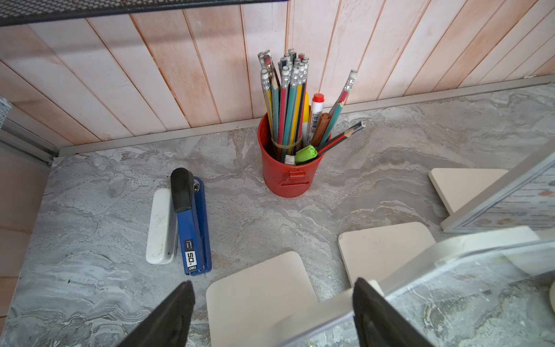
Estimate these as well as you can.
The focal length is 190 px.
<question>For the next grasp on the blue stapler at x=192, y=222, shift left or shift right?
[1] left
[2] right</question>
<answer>[1] left</answer>
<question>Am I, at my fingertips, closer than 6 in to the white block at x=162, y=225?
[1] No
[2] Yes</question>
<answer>[1] No</answer>
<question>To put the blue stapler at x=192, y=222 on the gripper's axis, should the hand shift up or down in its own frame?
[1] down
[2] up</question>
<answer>[1] down</answer>
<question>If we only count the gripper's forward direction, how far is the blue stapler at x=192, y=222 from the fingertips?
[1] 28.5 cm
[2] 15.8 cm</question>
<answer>[2] 15.8 cm</answer>
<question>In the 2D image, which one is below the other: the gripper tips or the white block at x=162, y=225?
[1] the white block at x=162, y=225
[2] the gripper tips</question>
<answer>[2] the gripper tips</answer>
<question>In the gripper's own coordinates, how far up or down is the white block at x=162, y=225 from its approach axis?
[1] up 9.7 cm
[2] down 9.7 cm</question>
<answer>[2] down 9.7 cm</answer>
